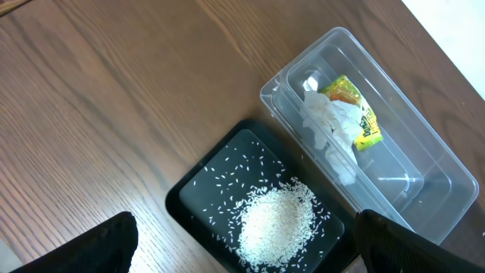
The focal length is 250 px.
How far should you strafe to line up with the black tray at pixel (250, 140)? Tell me briefly. Answer: Maybe 1.1 cm right.
Along the gripper's axis, how far is the black tray ahead of the jaws? Tell me briefly. Answer: 29.7 cm.
